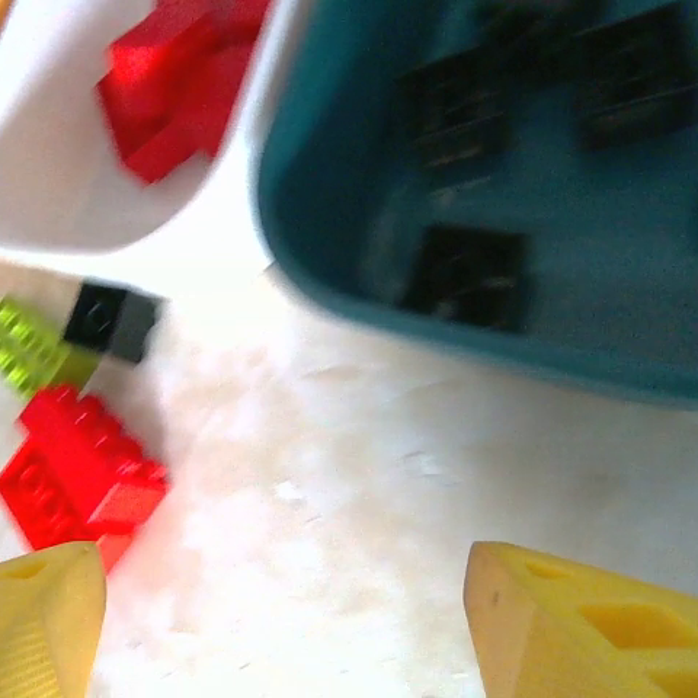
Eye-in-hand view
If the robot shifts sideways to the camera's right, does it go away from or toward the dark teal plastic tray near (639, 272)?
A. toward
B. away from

A.

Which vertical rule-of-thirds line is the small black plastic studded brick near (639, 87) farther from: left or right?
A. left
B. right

A.

